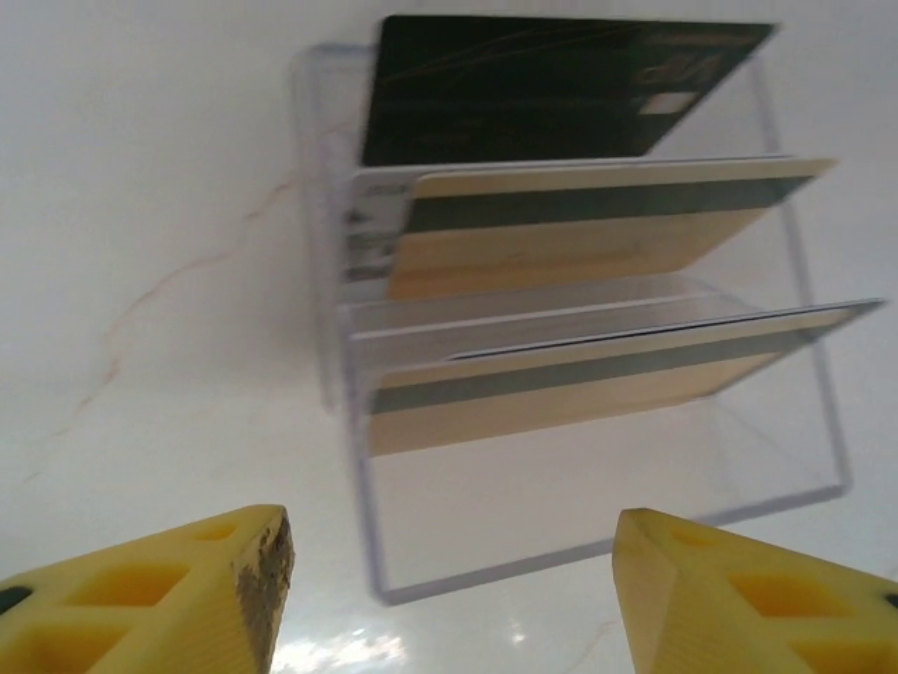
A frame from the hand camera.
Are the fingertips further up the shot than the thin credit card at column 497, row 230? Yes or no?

No.

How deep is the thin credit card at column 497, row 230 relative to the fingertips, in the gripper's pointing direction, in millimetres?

I'd say 54 mm.

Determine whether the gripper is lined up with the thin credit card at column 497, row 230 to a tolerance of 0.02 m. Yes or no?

no

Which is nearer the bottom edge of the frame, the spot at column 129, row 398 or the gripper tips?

The gripper tips are closer to the bottom edge than the spot at column 129, row 398.

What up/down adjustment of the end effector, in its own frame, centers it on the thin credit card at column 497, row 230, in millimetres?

It's 38 mm up in the gripper's frame.

